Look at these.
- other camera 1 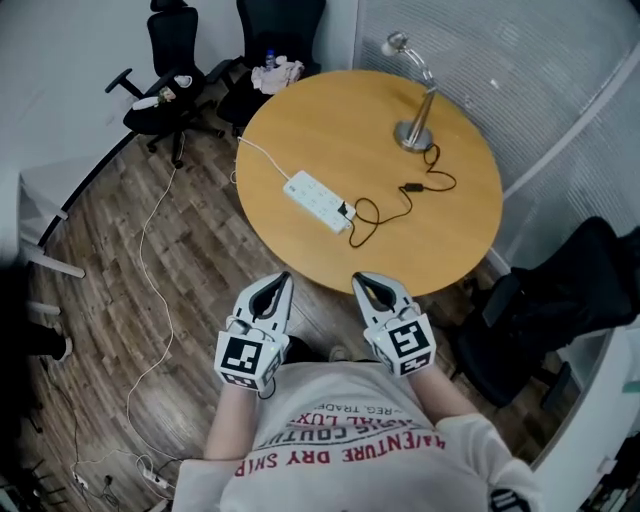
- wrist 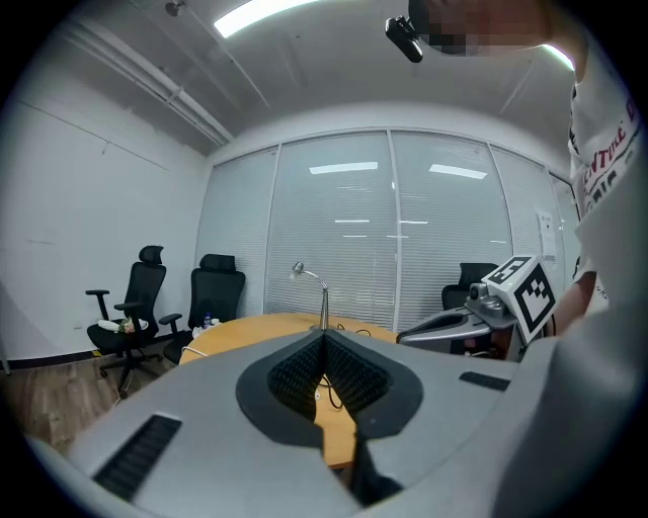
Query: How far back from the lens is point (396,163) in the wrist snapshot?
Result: 109cm
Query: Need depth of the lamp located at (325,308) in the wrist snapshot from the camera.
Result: 76cm
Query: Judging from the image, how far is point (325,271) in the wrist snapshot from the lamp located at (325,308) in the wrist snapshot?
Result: 44cm
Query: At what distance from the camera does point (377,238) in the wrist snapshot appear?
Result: 109cm
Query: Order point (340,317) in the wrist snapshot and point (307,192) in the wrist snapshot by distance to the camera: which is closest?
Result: point (340,317) in the wrist snapshot
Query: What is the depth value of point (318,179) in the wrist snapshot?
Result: 125cm
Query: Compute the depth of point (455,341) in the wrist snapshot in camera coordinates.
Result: 11cm
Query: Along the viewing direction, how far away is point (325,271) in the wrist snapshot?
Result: 117cm
